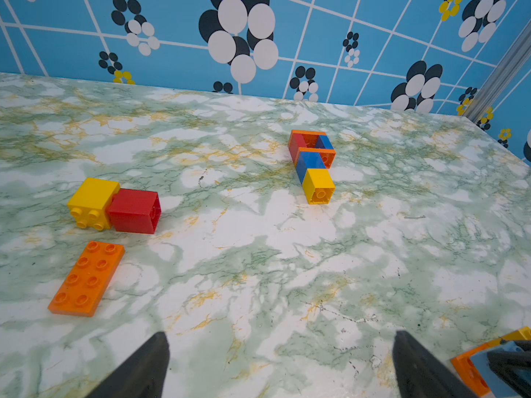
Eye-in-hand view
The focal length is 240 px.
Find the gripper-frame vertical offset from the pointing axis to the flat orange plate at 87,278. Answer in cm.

The up/down offset of the flat orange plate at 87,278 from the tool axis, in the tool frame, is 6.8 cm down.

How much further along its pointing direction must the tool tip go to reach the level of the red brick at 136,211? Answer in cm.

16.4 cm along the approach axis.

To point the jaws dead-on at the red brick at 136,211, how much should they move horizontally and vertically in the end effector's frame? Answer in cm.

The sideways and vertical offset from the gripper's axis to the red brick at 136,211 is 14.6 cm to the left and 3.2 cm down.

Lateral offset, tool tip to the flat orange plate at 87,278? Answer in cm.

Roughly 17.2 cm to the left for the flat orange plate at 87,278.

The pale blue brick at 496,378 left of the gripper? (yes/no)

No

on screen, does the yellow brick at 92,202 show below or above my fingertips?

In the picture, the yellow brick at 92,202 is above the fingertips.

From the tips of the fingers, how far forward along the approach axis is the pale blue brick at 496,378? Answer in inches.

Around 2.6 in forward.

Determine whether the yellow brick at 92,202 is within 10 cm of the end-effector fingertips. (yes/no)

No

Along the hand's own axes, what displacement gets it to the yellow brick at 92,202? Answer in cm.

In the end effector's own frame, reaching the yellow brick at 92,202 takes a move of 18.8 cm to the left, 2.2 cm down and 16.3 cm forward.

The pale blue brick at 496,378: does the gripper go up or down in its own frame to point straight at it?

For pointing at the pale blue brick at 496,378, the required vertical shift in gripper coordinates is down.

